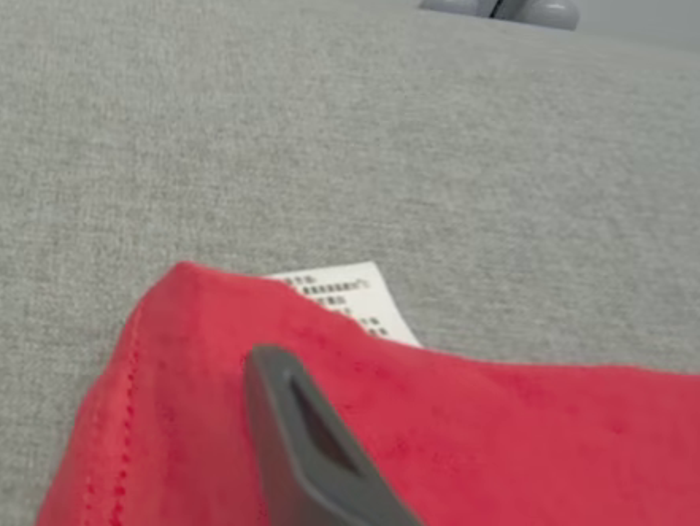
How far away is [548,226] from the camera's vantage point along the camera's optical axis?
20.2 cm

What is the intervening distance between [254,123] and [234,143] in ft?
0.039

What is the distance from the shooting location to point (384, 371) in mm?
149

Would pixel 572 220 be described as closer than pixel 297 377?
No

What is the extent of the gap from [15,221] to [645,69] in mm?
218

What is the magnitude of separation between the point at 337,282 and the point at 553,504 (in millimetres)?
56

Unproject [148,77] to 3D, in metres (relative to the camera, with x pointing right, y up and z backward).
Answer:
(-0.053, 0.050, -0.206)

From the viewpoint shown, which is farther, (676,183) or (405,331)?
(676,183)

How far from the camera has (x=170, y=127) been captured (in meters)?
0.191

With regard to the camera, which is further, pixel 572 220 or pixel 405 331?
pixel 572 220

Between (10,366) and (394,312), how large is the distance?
0.077 meters

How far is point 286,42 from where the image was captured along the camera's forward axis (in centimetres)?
24.1

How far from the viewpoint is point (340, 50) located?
246mm

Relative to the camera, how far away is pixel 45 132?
0.176 m

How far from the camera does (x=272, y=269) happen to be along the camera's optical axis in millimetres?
162

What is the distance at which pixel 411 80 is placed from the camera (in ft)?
0.795

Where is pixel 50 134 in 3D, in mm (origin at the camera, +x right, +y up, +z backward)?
(-69, 31, -176)

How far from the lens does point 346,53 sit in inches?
9.65

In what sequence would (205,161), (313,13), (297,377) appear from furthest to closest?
(313,13), (205,161), (297,377)

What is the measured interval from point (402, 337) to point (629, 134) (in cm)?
12.1

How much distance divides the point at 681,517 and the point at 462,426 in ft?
0.125

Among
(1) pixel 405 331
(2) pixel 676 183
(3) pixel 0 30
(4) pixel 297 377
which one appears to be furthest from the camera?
(2) pixel 676 183

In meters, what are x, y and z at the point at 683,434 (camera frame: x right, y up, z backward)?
(0.060, -0.032, -0.164)
